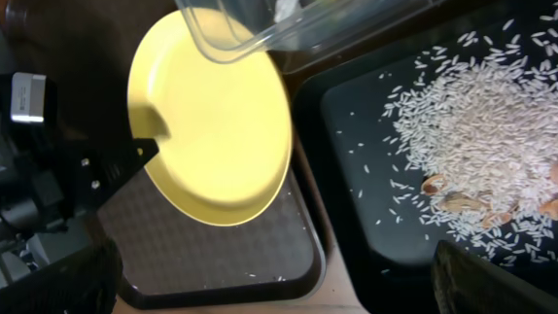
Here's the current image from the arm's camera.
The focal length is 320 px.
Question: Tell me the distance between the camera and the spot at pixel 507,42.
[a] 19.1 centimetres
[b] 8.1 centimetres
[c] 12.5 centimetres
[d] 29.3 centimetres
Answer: a

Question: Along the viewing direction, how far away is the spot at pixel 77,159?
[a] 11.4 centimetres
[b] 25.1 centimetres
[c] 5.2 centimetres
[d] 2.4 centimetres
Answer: b

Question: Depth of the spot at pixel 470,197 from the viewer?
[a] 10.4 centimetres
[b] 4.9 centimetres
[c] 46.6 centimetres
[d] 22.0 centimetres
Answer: d

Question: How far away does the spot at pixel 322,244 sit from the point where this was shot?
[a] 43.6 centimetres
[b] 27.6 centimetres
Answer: b

